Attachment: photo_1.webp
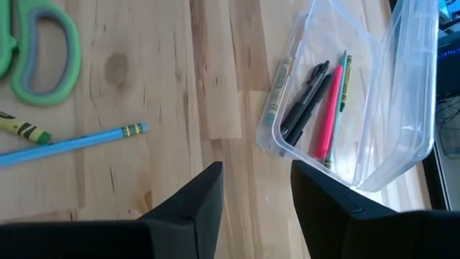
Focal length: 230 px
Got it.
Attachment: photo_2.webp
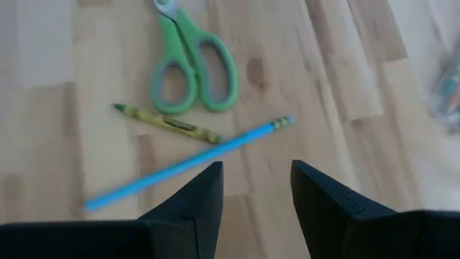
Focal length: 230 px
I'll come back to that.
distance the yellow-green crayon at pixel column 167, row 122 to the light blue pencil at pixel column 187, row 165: 4 cm
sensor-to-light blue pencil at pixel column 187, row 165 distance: 19 cm
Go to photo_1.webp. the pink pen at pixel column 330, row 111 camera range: 29 cm
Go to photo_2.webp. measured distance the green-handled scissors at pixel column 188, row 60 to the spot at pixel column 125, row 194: 12 cm
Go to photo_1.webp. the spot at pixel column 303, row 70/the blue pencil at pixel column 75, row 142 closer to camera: The blue pencil at pixel column 75, row 142
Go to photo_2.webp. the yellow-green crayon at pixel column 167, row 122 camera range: 19 cm
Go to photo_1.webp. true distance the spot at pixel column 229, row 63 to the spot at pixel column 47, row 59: 15 cm
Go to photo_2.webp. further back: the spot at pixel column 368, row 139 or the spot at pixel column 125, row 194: The spot at pixel column 368, row 139
